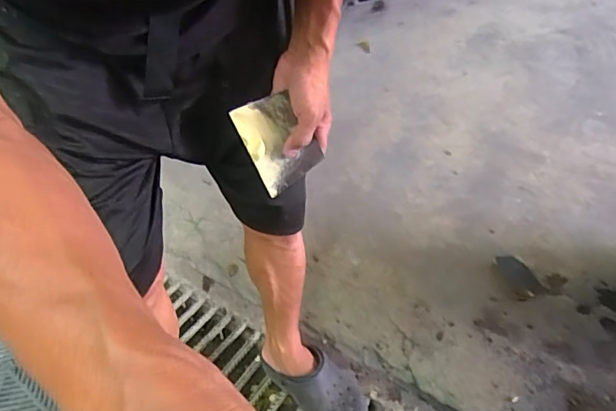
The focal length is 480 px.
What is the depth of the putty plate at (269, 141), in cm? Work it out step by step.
Opposite edges: (250, 102), (292, 185)
Actual size ≈ 11.7 cm
Apparent size = √((292 - 250)² + (185 - 102)²) = 93 px
Depth = focal length × actual size / apparent size = 480 × 11.7 / 93 = 60.4 cm
